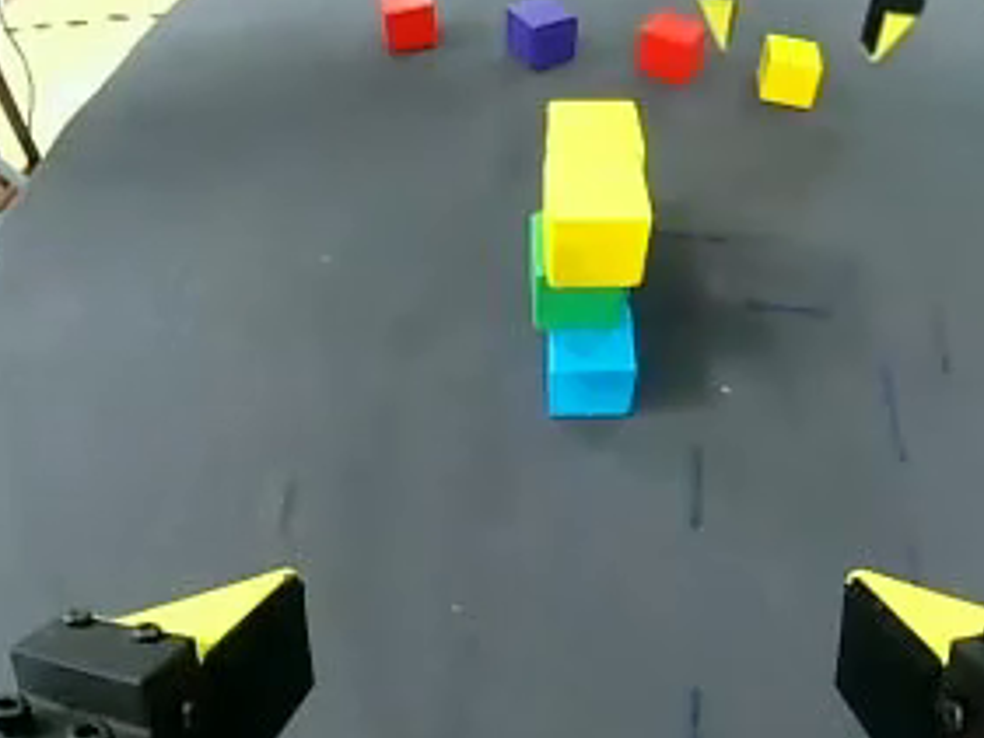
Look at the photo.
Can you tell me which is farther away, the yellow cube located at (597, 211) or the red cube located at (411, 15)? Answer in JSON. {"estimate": "red cube"}
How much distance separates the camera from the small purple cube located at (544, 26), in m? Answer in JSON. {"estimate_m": 0.390}
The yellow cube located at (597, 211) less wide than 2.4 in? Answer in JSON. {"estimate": true}
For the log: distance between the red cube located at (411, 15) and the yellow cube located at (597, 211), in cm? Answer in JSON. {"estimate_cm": 26.7}
